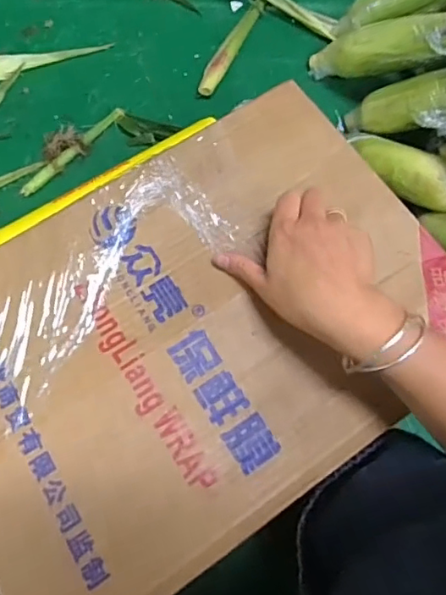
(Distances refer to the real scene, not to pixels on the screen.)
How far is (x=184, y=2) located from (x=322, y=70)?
0.819 feet

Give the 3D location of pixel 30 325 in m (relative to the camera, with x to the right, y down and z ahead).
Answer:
(-0.159, 0.022, 0.434)

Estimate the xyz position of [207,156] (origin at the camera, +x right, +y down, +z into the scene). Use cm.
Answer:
(-1.5, -13.2, 48.1)

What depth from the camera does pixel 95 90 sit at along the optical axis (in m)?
0.73

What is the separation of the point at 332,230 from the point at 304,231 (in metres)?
0.02

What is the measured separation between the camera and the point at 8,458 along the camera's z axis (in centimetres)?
40.5

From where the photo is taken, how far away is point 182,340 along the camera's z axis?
43.6 centimetres

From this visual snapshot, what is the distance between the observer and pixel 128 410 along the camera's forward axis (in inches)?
16.55

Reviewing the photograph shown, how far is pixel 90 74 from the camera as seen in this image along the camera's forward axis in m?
0.74

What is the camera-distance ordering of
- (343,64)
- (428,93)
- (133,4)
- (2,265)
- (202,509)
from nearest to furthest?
(202,509) < (2,265) < (428,93) < (343,64) < (133,4)

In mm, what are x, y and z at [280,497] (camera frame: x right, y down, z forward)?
(40, 142, 411)

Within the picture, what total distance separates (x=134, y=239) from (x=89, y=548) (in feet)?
0.77

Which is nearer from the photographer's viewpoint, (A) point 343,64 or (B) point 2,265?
(B) point 2,265

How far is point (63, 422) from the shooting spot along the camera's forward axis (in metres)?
0.41

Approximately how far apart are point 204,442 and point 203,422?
1.4 centimetres

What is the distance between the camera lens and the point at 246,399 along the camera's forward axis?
1.411 ft

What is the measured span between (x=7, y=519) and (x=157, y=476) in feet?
0.36

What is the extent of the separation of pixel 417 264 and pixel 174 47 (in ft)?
1.68

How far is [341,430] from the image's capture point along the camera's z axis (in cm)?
42.5

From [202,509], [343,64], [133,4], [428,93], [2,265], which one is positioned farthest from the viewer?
[133,4]

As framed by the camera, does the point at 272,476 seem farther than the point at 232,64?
No

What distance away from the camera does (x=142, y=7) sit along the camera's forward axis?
30.85 inches

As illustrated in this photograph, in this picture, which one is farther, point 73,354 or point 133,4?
point 133,4
